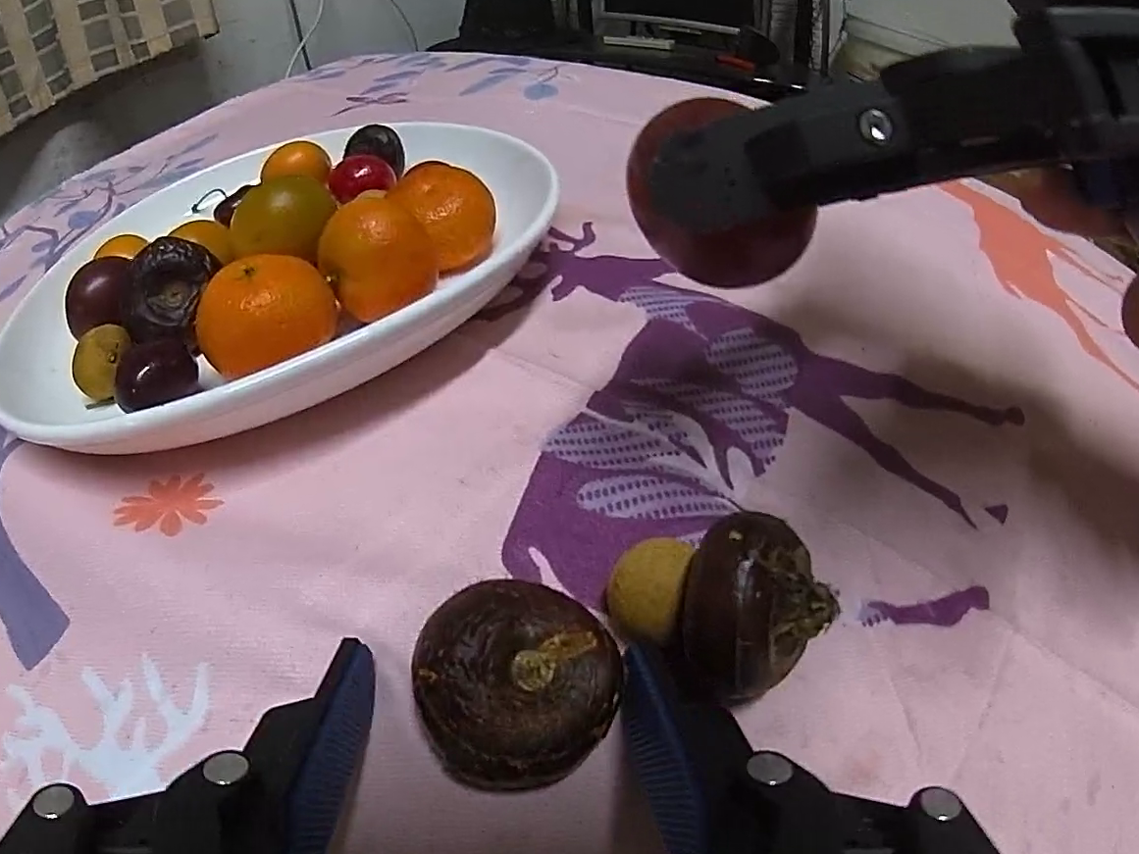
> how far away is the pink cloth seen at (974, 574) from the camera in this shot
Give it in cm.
about 12.7 cm
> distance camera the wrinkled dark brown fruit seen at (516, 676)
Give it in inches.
about 4.2 in
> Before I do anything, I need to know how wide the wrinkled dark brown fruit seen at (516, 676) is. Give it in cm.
about 3.9 cm
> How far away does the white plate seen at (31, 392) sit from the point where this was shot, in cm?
about 18.1 cm
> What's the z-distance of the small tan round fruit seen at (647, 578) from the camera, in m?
about 0.120 m
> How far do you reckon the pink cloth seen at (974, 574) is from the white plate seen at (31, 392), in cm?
about 32.3 cm
